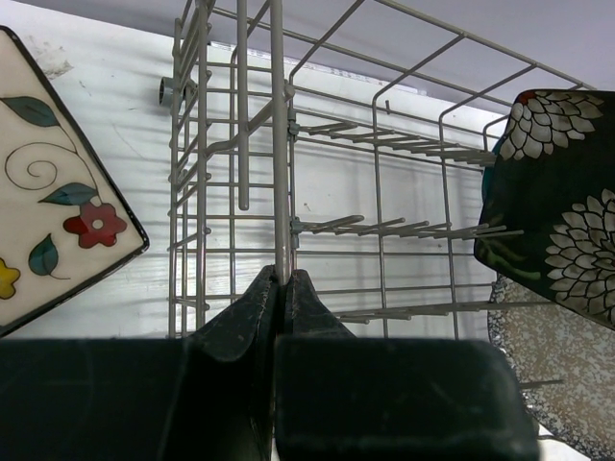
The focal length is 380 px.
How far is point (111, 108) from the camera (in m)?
0.335
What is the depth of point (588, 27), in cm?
44.1
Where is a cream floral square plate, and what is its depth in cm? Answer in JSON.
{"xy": [69, 228], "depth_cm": 29.8}
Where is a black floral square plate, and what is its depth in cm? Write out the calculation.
Pixel: (550, 189)
Endpoints: (544, 89), (544, 297)
Apparent span = 297 - 89 = 208 px
Physical span ≈ 22.0 cm
Distance from the camera = focal length × physical span / apparent span = 380 × 22.0 / 208 = 40.2 cm
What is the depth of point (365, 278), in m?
0.438
